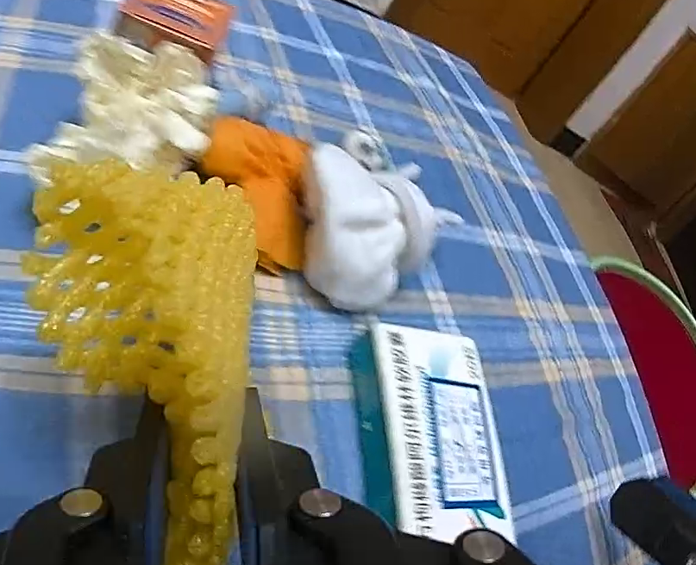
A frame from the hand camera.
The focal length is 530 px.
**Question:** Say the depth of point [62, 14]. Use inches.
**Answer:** 8.9 inches

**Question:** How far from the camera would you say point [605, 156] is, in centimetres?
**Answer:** 232.5 centimetres

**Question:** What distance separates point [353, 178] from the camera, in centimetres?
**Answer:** 19.1 centimetres

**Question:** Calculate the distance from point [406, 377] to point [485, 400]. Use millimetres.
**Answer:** 38 millimetres

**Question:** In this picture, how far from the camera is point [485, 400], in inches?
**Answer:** 7.7 inches

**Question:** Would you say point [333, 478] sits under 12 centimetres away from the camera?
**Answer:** no

